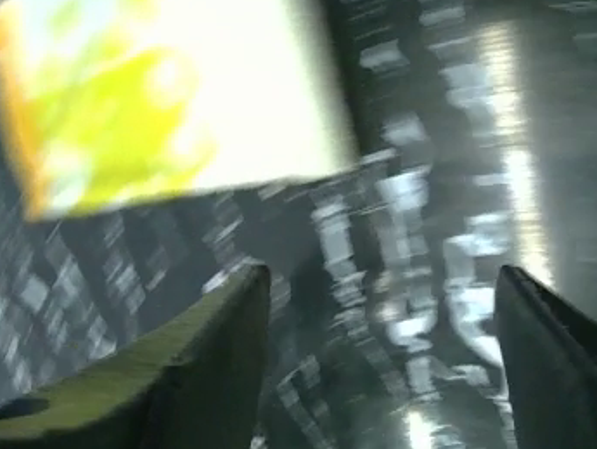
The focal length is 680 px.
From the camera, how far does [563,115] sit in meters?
0.250

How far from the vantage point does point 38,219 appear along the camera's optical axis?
52.3 centimetres

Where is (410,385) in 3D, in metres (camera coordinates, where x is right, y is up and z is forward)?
(0.060, -0.085, 0.359)

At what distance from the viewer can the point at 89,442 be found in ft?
0.199

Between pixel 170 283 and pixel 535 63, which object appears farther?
pixel 170 283

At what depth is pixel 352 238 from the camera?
343 mm

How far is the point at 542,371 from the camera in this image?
0.095 metres

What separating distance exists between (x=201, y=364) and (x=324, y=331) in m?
0.294

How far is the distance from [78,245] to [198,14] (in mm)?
236

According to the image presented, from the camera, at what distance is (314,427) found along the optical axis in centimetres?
42.4

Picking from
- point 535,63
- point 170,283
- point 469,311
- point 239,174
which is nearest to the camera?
point 535,63

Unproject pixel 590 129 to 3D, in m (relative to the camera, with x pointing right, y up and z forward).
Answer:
(0.111, 0.036, 0.245)

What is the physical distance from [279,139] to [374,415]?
6.61 inches

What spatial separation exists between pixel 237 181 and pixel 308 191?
3.7 cm

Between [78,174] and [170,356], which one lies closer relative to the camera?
[170,356]

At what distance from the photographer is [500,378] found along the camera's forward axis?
1.050 ft

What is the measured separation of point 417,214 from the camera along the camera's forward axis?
1.022 ft

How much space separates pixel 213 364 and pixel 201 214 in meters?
0.313

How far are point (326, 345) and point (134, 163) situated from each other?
0.151 meters

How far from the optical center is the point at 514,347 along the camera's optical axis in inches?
4.62

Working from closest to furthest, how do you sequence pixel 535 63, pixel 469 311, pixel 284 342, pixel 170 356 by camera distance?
pixel 170 356, pixel 535 63, pixel 469 311, pixel 284 342

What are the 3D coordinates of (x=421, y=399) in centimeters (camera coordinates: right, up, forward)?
(6.5, -9.3, 35.9)

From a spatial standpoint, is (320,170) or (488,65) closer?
(488,65)
